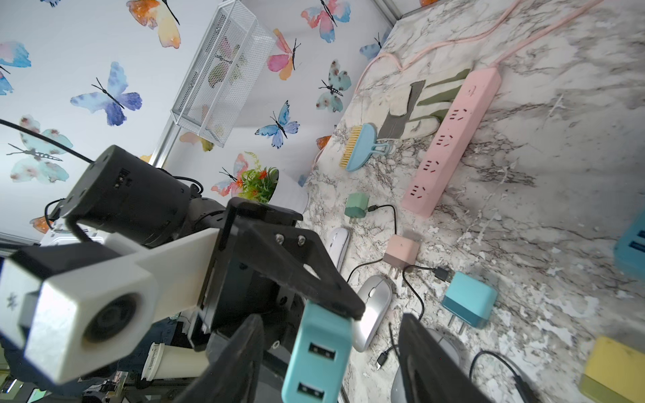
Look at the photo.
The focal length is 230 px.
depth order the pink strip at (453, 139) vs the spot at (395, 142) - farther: The spot at (395, 142)
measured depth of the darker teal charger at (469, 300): 24.8 cm
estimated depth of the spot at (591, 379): 17.0 cm
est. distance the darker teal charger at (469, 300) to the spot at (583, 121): 22.4 cm
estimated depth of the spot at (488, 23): 40.2 cm
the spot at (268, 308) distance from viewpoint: 15.7 cm
